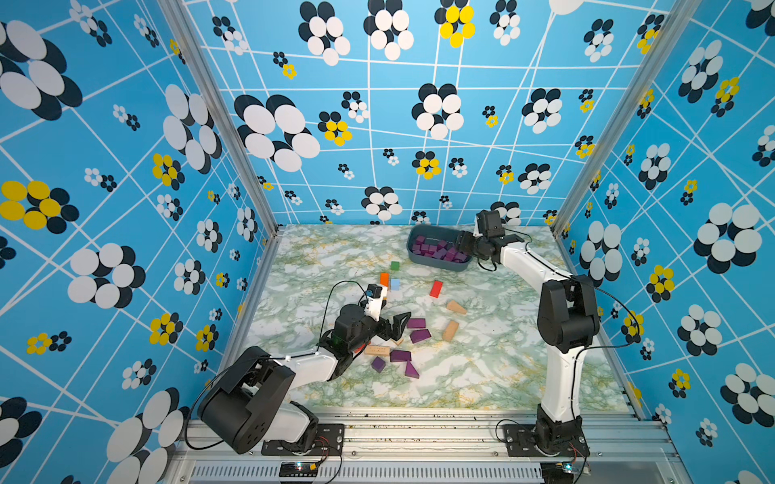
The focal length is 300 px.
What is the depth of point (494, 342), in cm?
92.1
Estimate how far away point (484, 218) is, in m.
0.818
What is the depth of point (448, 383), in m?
0.846
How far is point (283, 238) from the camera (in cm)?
120.4
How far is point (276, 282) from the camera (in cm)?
107.0
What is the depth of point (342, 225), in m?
1.233
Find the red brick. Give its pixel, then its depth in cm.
(436, 285), 105.8 cm
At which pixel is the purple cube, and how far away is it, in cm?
(378, 364), 86.3 cm
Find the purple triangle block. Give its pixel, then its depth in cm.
(411, 371), 84.5 cm
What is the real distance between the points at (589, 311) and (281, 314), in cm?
86.0
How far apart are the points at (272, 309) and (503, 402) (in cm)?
76.8
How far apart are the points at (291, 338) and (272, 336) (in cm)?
6.0
